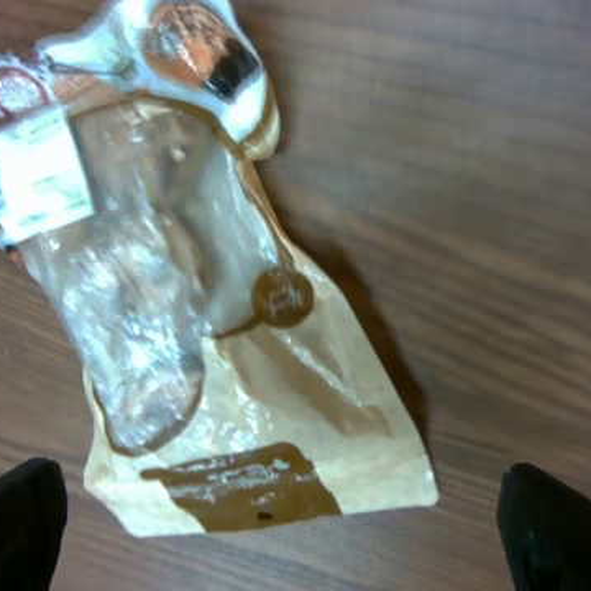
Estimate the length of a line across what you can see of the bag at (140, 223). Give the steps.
Actual size ≈ 20.1 cm
Edges: (61, 37), (269, 525)
Size in pixels = √((269 − 61)² + (525 − 37)²) = 530 px
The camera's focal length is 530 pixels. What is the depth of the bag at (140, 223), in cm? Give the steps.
Distance = focal length × actual size / size in pixels = 530 × 20.1 / 530 = 20.1 cm
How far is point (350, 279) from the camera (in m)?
0.208
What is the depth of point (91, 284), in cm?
19.7
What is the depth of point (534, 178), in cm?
18.3
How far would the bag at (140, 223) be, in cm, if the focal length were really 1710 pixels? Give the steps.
Distance = focal length × actual size / size in pixels = 1710 × 20.1 / 530 = 64.9 cm
